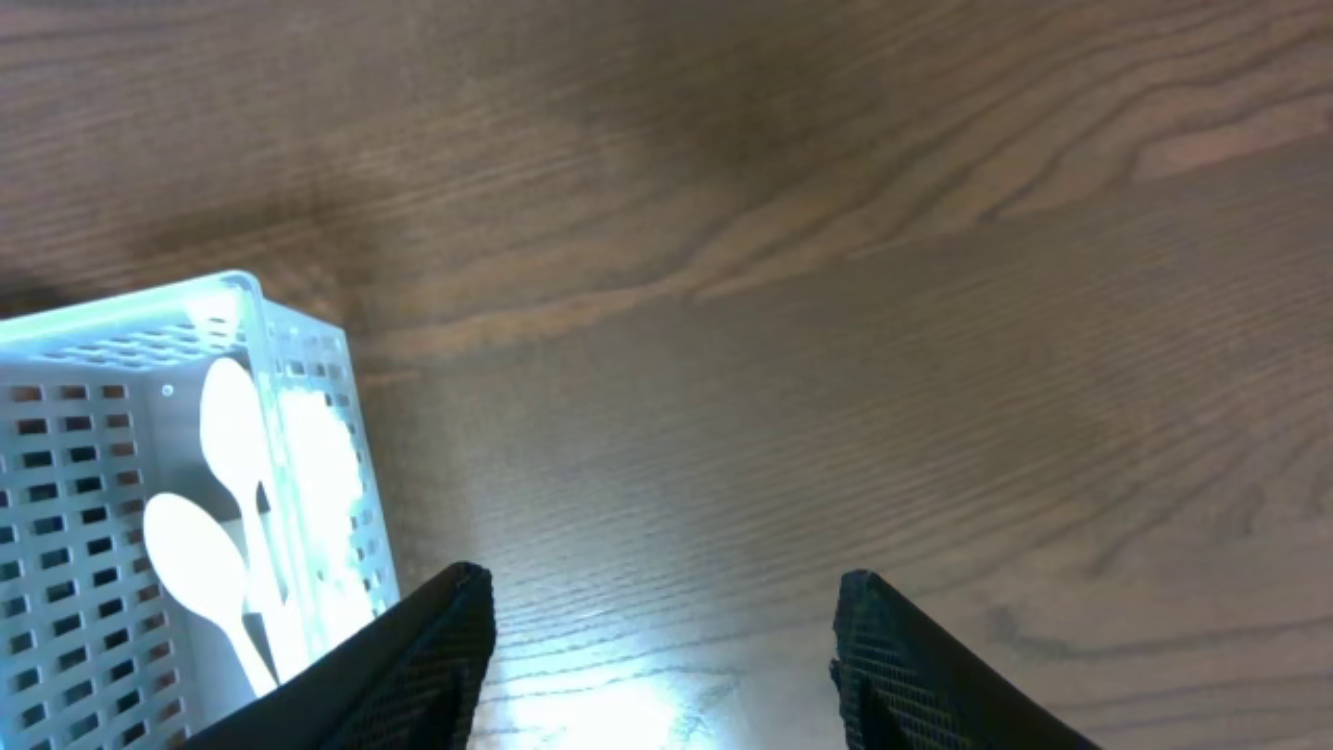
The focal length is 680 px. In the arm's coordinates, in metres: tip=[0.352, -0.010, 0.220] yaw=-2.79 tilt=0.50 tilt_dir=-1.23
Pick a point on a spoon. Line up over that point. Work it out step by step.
Spoon: pixel (192, 551)
Going straight down, the gripper lands at: (661, 479)
Offset right in the picture ≈ -0.212 m
Offset up in the picture ≈ -0.032 m
Picture right, in the arm's axes = (cos(yaw), sin(yaw)) = (cos(-2.79), sin(-2.79)) = (-0.939, -0.344)
Picture up, in the arm's axes = (-sin(yaw), cos(yaw)) = (0.344, -0.939)
Move = offset right × picture right + offset up × picture up = -0.212 × (-0.939, -0.344) + (-0.032) × (0.344, -0.939) = (0.188, 0.103) m
Target = tip + move = (0.352, -0.010) + (0.188, 0.103) = (0.540, 0.093) m
Distance to move = √(0.188² + 0.103²) = 0.214 m
Lined up to begin with (within 0.02 m)? 0.214 ≥ 0.02, so no
